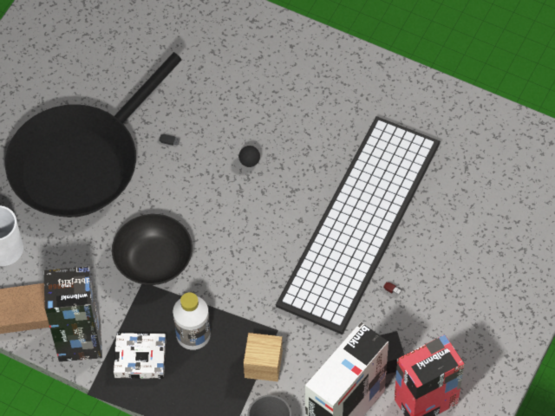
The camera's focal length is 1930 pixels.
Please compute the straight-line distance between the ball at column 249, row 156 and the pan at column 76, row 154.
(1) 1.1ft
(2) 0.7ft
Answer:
1
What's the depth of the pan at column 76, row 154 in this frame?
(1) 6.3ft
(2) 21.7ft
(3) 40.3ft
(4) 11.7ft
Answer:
4
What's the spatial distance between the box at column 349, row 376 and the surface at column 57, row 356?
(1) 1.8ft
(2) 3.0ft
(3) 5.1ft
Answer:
1
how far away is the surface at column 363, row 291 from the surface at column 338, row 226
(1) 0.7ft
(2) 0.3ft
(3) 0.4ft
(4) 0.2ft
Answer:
3
